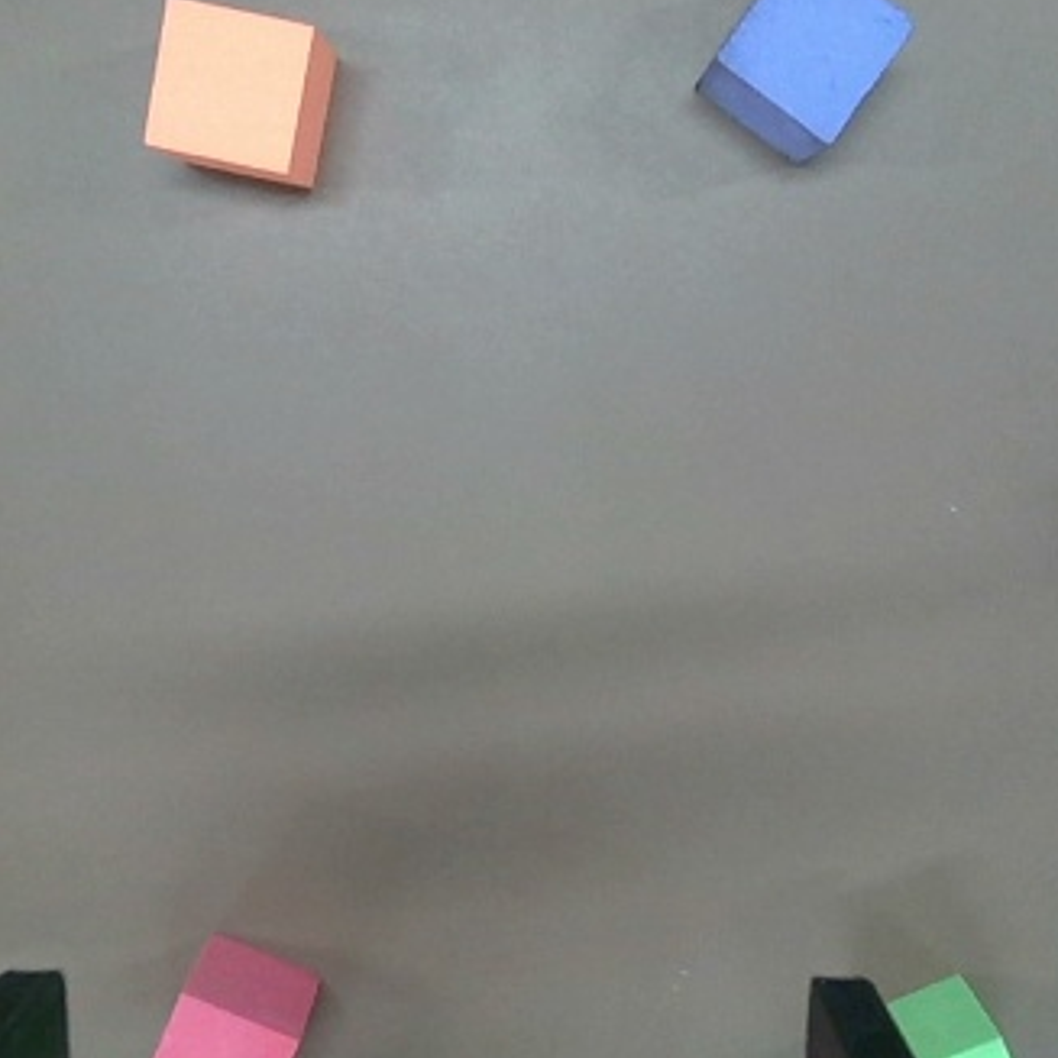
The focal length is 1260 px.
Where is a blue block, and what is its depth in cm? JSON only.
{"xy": [816, 40], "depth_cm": 49.8}
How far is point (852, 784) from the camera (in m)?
0.612
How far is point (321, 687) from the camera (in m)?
0.603
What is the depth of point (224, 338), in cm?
57.6
